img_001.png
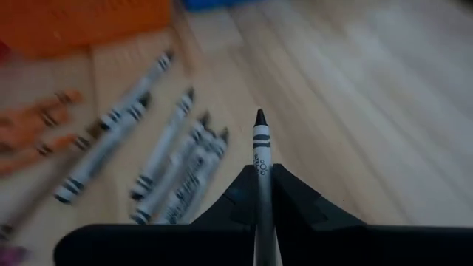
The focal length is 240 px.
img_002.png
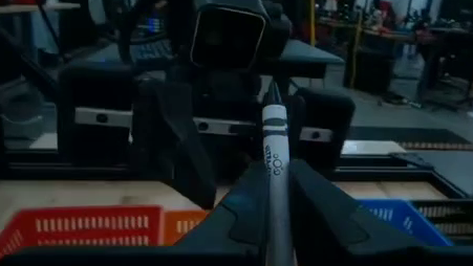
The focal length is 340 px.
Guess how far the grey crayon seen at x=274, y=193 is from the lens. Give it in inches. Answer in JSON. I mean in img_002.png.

{"estimate_in": 3.8}

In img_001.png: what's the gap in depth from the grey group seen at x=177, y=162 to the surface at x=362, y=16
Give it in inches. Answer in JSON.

{"estimate_in": 3.6}

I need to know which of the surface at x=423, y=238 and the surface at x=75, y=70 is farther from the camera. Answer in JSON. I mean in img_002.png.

{"estimate": "surface at x=423, y=238"}

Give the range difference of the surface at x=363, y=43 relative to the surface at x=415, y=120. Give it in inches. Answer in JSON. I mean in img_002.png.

{"estimate_in": 39.3}

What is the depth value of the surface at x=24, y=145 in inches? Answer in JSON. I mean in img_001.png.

{"estimate_in": 6.4}

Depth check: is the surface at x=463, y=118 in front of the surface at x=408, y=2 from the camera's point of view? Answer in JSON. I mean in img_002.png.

{"estimate": true}

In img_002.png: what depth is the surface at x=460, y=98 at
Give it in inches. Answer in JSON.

{"estimate_in": 163.8}

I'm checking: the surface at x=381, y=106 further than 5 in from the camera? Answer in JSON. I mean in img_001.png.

{"estimate": true}

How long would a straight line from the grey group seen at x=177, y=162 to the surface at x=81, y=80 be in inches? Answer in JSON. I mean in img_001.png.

{"estimate_in": 4.7}

